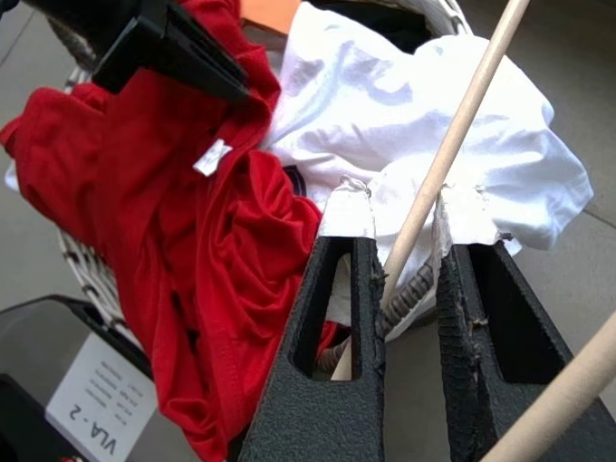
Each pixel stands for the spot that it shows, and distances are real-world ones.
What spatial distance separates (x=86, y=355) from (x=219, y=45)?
1.126 feet

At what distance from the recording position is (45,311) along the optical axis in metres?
0.610

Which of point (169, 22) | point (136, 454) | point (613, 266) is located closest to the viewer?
point (169, 22)

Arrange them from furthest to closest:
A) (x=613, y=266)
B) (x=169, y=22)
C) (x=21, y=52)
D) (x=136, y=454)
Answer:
(x=21, y=52) → (x=613, y=266) → (x=136, y=454) → (x=169, y=22)

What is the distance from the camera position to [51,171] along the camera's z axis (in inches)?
19.54

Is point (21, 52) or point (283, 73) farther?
point (21, 52)

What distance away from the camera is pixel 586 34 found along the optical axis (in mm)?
703

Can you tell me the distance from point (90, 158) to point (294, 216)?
0.189 m

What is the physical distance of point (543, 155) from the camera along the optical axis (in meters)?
0.348

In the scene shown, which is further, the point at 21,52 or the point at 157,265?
the point at 21,52

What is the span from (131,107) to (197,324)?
167mm

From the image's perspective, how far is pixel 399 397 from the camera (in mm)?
715

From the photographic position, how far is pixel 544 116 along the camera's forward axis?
0.359m

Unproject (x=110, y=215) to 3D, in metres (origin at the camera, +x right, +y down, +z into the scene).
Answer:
(-0.134, -0.011, 0.416)

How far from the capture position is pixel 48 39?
1.040 metres

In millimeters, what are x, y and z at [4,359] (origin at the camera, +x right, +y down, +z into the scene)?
(-303, 129, 620)

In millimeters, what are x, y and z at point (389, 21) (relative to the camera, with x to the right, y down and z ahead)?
(68, -173, 480)

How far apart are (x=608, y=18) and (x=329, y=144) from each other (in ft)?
1.653

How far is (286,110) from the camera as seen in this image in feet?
1.372

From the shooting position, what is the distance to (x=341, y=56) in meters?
0.417

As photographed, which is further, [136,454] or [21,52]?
[21,52]

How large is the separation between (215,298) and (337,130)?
0.453 feet

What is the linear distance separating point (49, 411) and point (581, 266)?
58.7 cm
